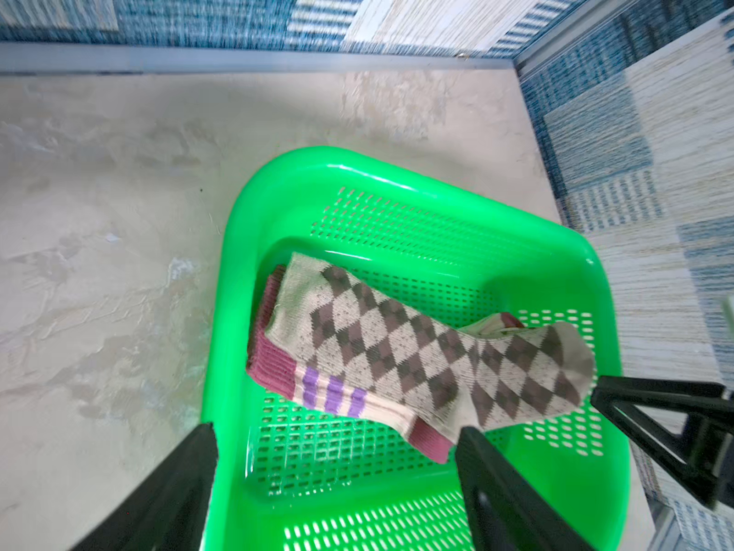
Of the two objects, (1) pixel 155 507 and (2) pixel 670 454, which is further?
(2) pixel 670 454

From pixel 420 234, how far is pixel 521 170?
0.27 metres

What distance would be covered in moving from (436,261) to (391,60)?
8.97 inches

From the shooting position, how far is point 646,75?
1.369 feet

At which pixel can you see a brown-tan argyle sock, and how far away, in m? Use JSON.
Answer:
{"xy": [419, 347], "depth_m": 0.256}

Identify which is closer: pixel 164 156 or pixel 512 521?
pixel 512 521

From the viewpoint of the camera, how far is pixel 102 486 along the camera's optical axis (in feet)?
0.59

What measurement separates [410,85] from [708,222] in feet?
1.34

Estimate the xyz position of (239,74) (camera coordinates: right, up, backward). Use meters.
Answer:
(-0.112, 0.165, -0.258)

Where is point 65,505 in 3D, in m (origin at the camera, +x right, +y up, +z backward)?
(-0.176, -0.126, -0.171)

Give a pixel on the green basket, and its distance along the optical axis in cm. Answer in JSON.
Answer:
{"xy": [224, 333], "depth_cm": 14.0}

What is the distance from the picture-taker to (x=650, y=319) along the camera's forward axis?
49.2 cm

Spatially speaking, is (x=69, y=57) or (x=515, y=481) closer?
(x=515, y=481)

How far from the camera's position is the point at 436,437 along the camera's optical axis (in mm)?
257

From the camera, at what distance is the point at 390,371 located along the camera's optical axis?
0.797 ft

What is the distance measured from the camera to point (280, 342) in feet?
0.63

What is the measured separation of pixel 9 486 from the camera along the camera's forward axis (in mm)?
160

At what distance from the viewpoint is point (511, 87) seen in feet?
1.52

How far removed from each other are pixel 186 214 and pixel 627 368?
664 millimetres
